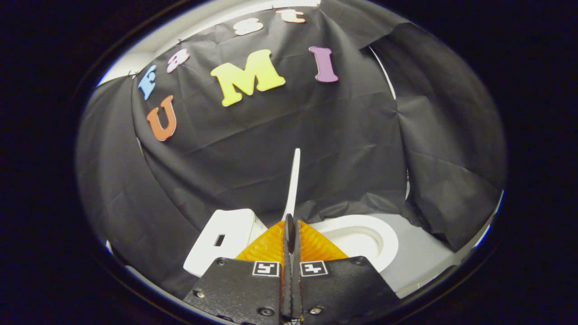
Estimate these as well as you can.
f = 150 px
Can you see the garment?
no
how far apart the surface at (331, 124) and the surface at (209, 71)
Around 91.8 centimeters.
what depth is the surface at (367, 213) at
The depth is 104.5 centimeters.
